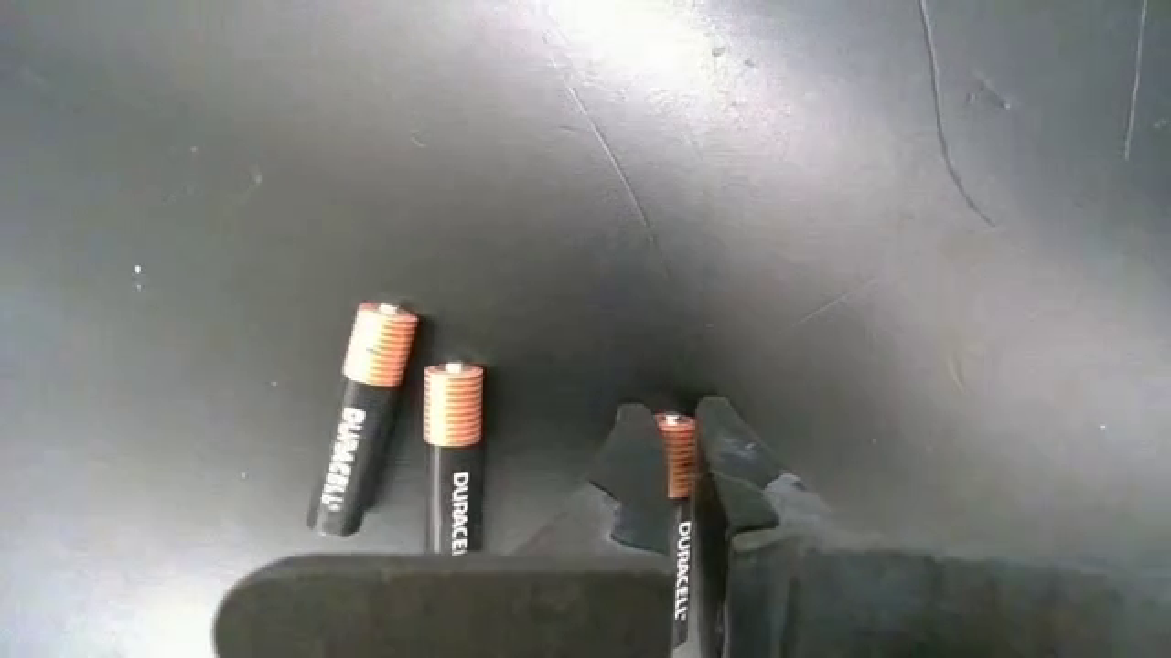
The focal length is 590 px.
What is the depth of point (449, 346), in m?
0.118
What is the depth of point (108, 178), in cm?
11.5
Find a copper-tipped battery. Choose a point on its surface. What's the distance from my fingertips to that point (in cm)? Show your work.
Where the fingertips would meet: at (652, 432), depth ≈ 10.9 cm
Copper-tipped battery: at (379, 337), depth ≈ 10.8 cm
Forward = object depth − fingertip depth = 10.8 − 10.9 = -0.1 cm
Right of the fingertips ≈ -5.0 cm
Down from the fingertips ≈ -1.8 cm
Distance = √(forward² + right² + down²) = √((-0.1)² + (-5.0)² + (-1.8)²) = 5.3 cm
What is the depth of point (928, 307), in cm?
11.5
